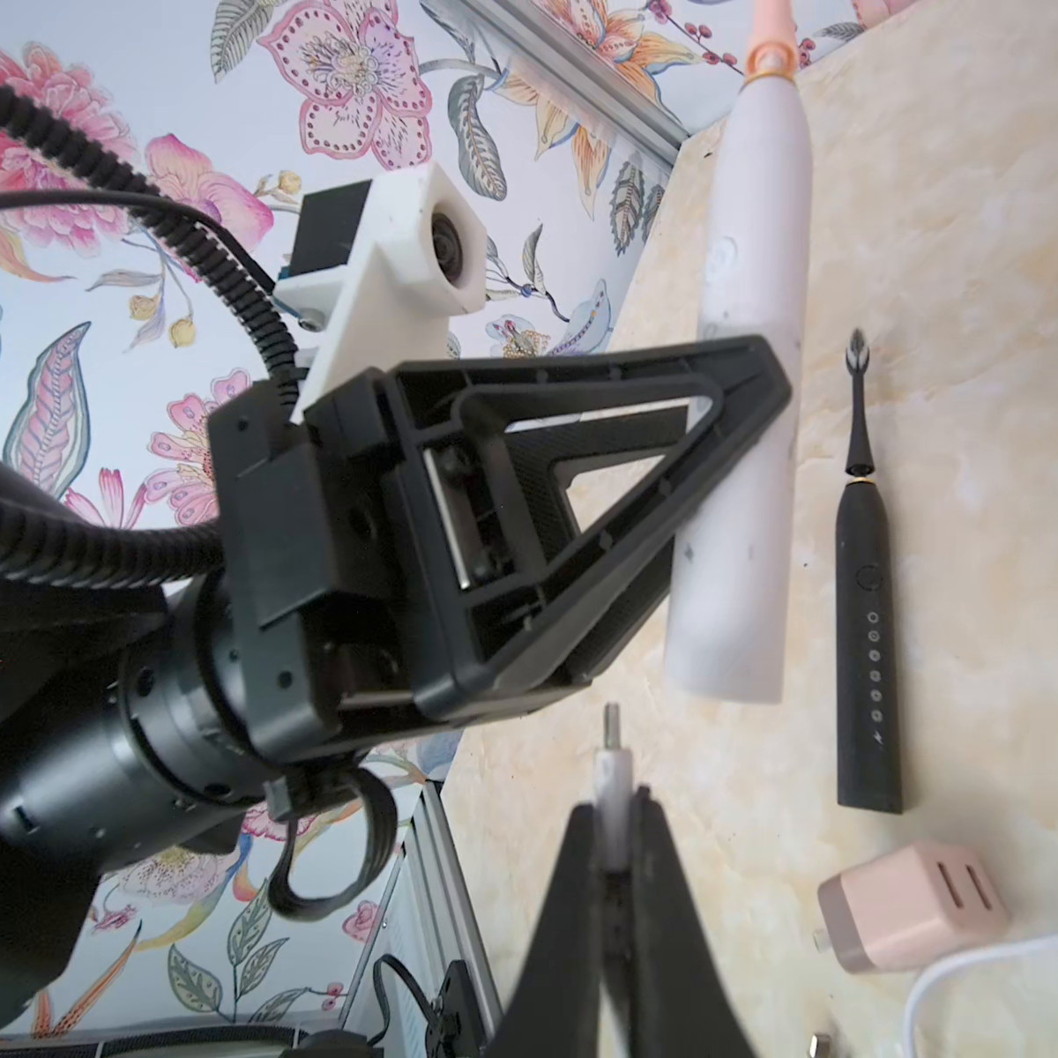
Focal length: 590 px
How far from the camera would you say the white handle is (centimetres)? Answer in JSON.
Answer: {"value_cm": 10.9}
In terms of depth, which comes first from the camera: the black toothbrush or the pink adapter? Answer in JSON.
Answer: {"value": "pink adapter"}
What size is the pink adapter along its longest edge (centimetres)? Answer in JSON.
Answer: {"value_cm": 5.8}
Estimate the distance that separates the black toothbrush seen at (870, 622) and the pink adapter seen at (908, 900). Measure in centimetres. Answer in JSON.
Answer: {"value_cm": 9.6}
